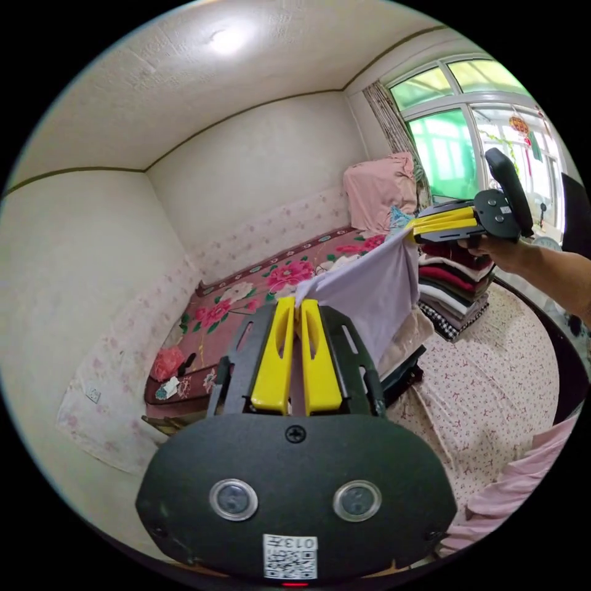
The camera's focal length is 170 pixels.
From the camera, point <192, 337> is more distant than point <181, 354> by 0.23 meters.
Relative to the camera, point <393, 174> sits at a depth of 1.60 meters.
The image puts point <196, 291> at a depth of 2.74 meters.
The distance from the camera to point <281, 217> is 2.63 meters.
The direct distance between point <309, 258> and point <281, 217> works out to 0.94 meters.
Measured from the camera, point <309, 258> is 2.31 meters away.
